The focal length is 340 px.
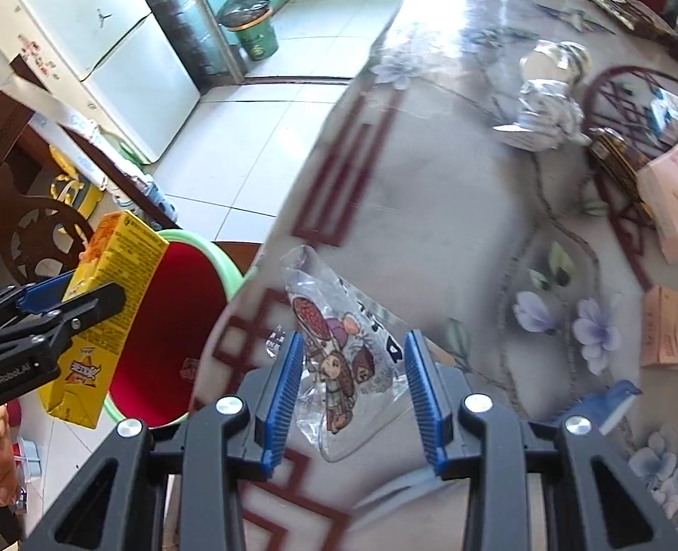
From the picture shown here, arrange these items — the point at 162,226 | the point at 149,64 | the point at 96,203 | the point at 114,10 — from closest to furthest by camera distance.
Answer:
the point at 162,226
the point at 114,10
the point at 149,64
the point at 96,203

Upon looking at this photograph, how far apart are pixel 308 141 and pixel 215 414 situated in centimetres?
133.5

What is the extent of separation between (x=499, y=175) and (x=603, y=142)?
0.10m

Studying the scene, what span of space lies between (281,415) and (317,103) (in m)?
1.51

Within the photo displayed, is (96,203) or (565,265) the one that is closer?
(565,265)

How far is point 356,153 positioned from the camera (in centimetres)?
27.6

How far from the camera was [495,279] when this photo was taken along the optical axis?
215mm

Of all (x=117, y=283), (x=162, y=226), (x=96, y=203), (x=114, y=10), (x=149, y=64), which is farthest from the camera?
(x=96, y=203)

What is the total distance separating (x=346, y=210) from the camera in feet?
0.84

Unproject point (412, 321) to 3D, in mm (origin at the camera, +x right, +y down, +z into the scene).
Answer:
(47, 30, 218)

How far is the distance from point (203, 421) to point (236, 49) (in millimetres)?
1914

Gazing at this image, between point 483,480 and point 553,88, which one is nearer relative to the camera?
point 483,480

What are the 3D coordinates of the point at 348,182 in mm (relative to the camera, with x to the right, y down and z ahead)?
(7, -74, 267)

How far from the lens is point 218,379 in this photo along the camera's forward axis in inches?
9.07

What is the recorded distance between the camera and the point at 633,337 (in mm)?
175

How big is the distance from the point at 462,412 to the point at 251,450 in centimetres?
5.1

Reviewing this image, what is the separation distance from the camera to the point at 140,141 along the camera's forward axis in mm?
1320

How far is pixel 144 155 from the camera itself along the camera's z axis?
1389 millimetres

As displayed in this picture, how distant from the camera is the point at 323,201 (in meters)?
0.26

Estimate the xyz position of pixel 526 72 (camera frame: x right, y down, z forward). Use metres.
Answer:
(0.180, -0.194, 0.251)

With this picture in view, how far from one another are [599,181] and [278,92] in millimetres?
1557

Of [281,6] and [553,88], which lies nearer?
[553,88]

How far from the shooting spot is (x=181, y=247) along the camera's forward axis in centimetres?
38.8
